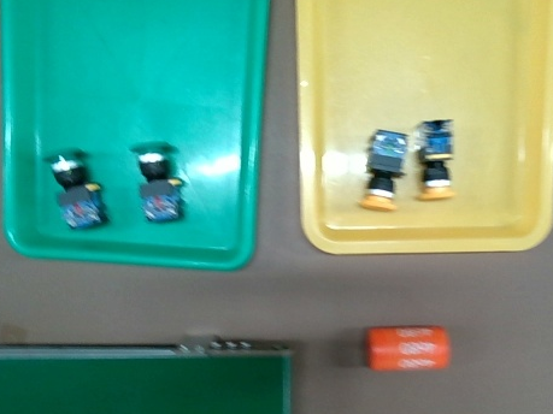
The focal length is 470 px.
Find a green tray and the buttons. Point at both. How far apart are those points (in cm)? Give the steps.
Green tray: at (133, 57), depth ~ 47.6 cm
Buttons: at (78, 190), depth ~ 46.2 cm
Offset in the image plane ~ 14.8 cm
Depth offset = 47.6 - 46.2 = 1.4 cm
Straight-line distance = sqrt(offset in the image plane**2 + depth offset**2) = sqrt(14.8**2 + 1.4**2) = 14.9 cm
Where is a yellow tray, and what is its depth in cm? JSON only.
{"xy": [427, 57], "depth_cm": 48.8}
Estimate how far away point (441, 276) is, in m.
0.523
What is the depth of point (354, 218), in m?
0.509
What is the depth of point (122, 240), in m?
0.500
